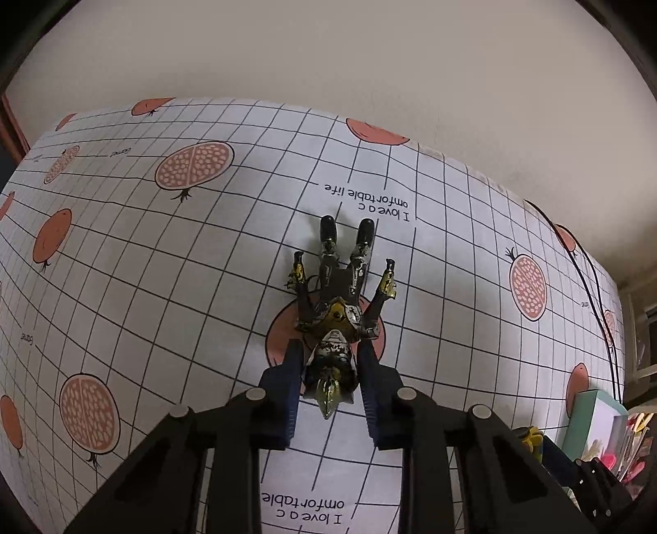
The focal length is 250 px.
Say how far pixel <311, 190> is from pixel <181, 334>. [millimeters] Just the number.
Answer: 135
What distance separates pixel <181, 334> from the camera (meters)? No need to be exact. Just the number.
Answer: 0.13
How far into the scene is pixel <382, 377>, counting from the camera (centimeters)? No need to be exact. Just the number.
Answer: 9
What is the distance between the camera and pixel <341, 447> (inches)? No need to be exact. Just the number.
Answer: 5
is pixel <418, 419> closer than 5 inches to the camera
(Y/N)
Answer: Y
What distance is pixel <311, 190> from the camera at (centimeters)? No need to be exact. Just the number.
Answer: 18
